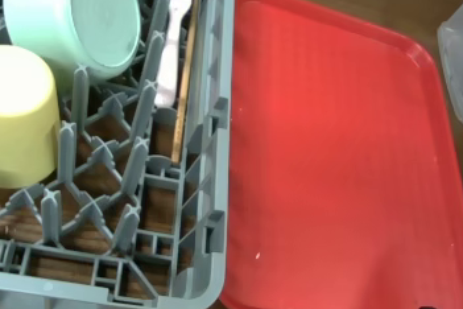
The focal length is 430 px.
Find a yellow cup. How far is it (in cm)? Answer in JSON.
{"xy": [8, 110], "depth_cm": 25.8}
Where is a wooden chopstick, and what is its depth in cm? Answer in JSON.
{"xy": [195, 0], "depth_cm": 48.5}
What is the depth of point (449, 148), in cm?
51.1
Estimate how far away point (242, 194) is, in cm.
41.3
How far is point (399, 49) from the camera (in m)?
0.585
